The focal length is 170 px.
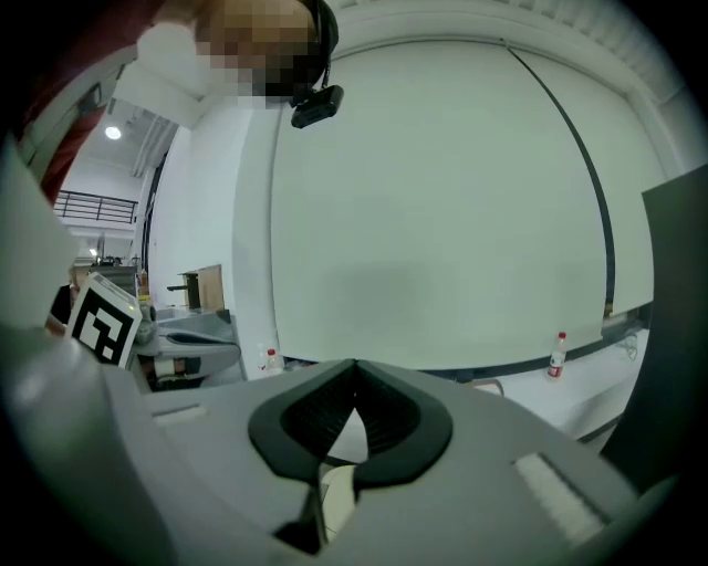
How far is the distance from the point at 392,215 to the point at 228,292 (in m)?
0.75

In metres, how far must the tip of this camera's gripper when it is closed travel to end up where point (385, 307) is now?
0.55

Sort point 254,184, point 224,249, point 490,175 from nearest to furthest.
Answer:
1. point 490,175
2. point 224,249
3. point 254,184

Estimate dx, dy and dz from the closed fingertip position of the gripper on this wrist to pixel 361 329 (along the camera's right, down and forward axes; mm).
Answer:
(29, 157, 566)

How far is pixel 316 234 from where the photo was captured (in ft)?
2.33

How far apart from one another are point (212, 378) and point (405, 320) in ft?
2.58

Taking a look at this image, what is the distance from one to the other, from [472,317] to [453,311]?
0.08m

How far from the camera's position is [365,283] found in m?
0.66

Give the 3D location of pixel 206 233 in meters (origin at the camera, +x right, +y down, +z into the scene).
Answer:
(-0.790, -0.240, 0.693)

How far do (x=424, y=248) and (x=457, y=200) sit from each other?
0.741ft

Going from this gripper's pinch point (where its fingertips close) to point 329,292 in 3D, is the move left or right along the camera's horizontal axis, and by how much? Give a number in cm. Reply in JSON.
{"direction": "left", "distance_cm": 10.8}

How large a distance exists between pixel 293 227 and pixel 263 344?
58.2cm

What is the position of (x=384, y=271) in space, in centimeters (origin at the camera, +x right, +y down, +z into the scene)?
(10.9, -3.0, 63.5)

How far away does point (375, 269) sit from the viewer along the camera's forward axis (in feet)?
2.11

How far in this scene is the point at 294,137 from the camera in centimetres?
73.9

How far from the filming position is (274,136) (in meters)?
0.79

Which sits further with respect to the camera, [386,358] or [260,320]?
[260,320]

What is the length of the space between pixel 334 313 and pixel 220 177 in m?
0.93

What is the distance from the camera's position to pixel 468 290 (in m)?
0.55

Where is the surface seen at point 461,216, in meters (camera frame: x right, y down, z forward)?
(0.391, -0.233, 0.537)

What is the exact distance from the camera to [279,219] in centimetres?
77.2

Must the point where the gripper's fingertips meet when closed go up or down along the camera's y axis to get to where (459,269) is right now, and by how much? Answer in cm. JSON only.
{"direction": "up", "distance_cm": 8.9}

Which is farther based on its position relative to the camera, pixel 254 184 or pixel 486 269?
pixel 254 184

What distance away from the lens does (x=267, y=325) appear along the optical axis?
755 mm

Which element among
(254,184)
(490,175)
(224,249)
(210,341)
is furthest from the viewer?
(254,184)

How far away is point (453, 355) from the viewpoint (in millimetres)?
570
